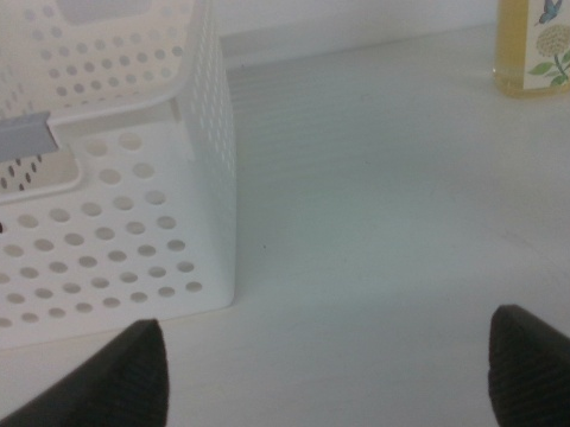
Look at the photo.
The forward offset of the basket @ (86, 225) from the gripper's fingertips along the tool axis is 6 inches.
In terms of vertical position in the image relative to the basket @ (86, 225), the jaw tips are further down.
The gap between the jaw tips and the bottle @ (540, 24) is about 15 inches.
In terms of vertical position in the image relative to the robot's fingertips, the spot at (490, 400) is further down.
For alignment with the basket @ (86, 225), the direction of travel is left.
